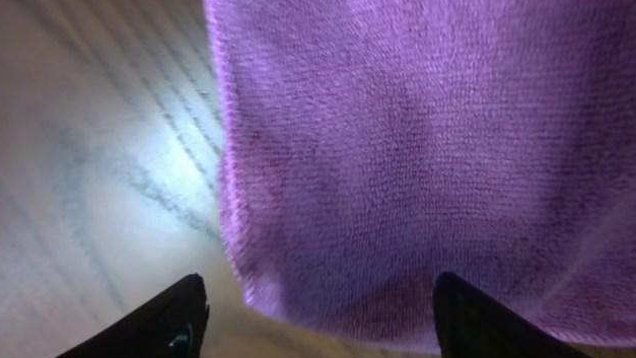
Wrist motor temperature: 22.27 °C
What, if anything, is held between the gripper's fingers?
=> Nothing appears to be gripped, as the fingers are open and apart.
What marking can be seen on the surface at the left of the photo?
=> It has darker wood-grain lines running across it.
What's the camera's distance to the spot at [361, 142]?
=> Estimated at 103 mm.
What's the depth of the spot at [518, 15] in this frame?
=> Around 94 mm.
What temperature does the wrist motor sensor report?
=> 22.27 °C
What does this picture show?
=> A purple cloth lies on a wooden surface, with two black gripper fingertips visible at the bottom edge.
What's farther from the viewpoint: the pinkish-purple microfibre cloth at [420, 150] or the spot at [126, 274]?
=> Farther: the spot at [126, 274]
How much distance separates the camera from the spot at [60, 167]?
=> 141 mm or so.
